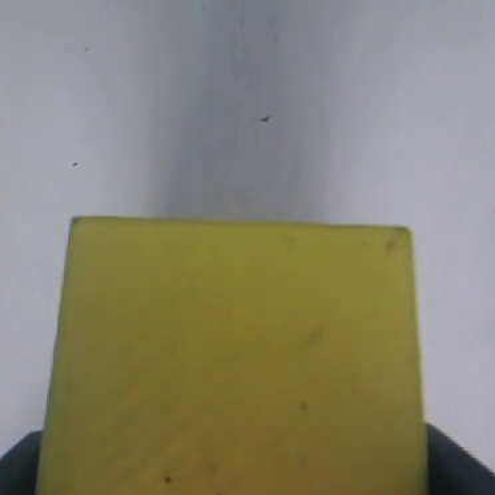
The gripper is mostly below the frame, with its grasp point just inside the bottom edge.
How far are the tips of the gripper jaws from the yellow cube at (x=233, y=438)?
Approx. 23 millimeters

